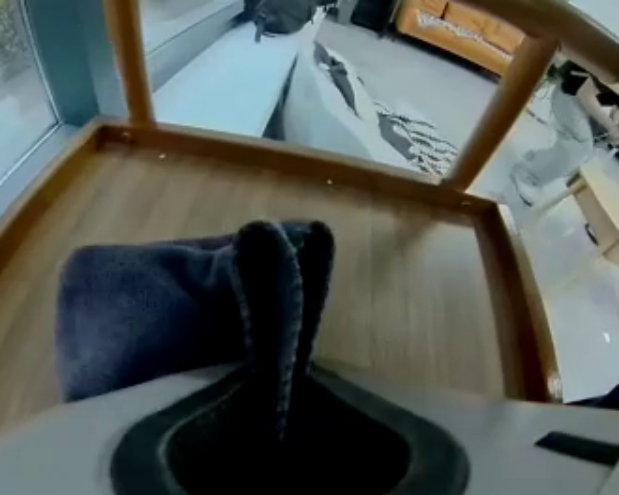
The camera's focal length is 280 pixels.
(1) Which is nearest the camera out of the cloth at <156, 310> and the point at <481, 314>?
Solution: the cloth at <156, 310>
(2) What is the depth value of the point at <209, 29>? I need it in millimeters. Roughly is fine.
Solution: approx. 805 mm
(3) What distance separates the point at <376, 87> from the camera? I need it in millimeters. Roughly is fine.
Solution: approx. 1776 mm
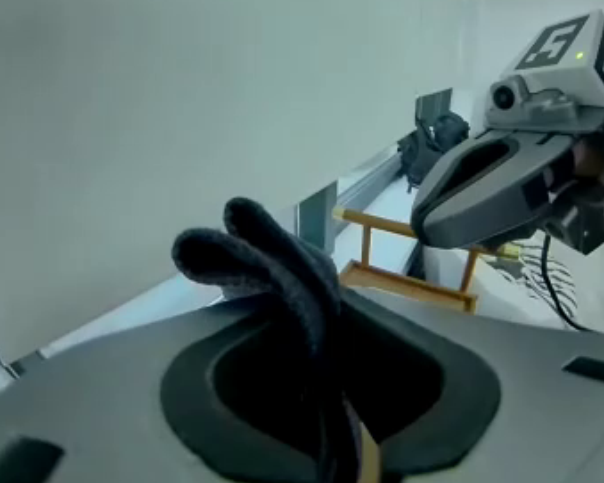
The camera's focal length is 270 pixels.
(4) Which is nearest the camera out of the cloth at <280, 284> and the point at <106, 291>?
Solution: the cloth at <280, 284>
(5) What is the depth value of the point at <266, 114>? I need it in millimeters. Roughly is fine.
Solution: approx. 509 mm
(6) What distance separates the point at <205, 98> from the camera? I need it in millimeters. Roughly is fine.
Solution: approx. 393 mm
